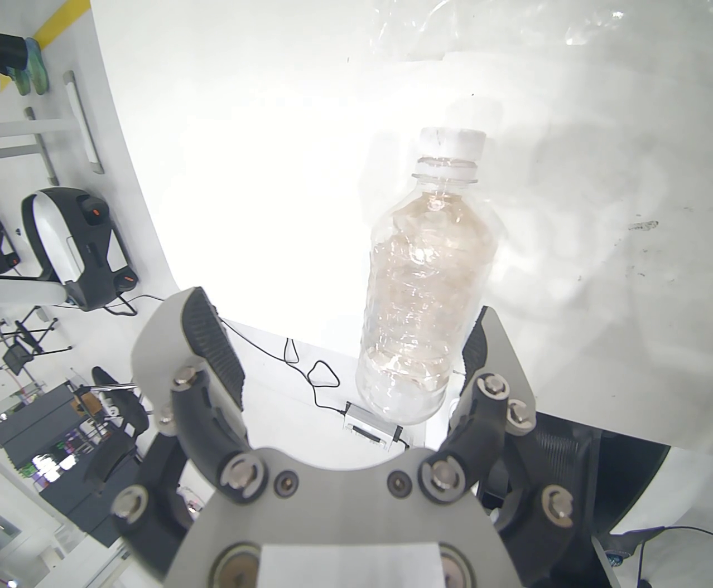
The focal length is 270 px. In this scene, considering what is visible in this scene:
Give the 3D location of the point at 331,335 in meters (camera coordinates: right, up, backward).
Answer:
(-0.024, -0.041, -0.263)

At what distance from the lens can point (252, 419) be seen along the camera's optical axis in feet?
5.84

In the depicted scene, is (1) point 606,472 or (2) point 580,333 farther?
(1) point 606,472

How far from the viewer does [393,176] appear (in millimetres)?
174

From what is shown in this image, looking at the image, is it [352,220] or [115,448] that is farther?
[115,448]

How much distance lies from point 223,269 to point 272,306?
0.07 meters

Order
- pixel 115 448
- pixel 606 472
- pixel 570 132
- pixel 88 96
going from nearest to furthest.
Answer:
pixel 570 132 < pixel 606 472 < pixel 88 96 < pixel 115 448

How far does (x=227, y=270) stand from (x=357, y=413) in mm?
1107

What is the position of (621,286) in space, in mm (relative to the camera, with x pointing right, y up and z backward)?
(154, 4, -150)

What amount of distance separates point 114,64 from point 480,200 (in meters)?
0.35

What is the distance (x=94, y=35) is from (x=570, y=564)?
226.3 centimetres

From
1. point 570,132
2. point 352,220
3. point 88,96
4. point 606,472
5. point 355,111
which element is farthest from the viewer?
point 88,96

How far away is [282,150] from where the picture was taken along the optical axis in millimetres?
196

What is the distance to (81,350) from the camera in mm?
2825

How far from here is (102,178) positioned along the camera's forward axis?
51.30 inches

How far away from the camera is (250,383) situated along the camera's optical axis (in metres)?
1.57

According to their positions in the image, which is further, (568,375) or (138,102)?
(138,102)

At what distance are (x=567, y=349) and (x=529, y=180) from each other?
115 millimetres

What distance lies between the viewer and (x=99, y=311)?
2079mm

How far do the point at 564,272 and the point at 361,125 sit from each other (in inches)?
6.04

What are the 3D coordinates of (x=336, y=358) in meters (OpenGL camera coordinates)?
(-0.088, -0.279, -1.162)

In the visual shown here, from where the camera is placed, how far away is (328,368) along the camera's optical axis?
1.21 m

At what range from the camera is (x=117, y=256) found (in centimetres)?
148.5
